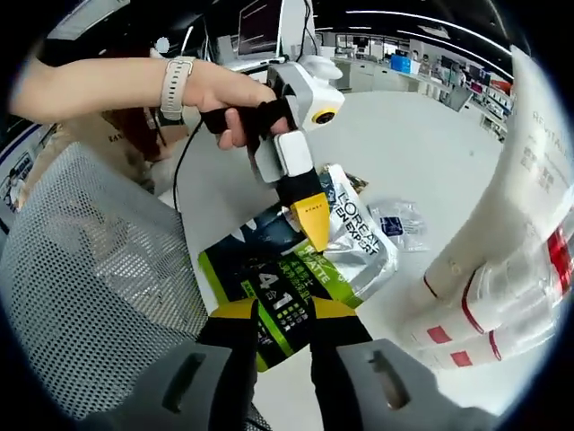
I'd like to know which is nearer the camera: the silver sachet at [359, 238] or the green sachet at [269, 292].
The green sachet.

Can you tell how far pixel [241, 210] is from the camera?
Around 20.5cm.

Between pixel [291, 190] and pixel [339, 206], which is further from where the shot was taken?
Pixel [339, 206].

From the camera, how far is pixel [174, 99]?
Around 12.6cm.

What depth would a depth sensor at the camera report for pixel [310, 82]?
Around 13.7cm.

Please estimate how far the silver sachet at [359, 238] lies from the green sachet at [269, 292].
Around 8.7cm.

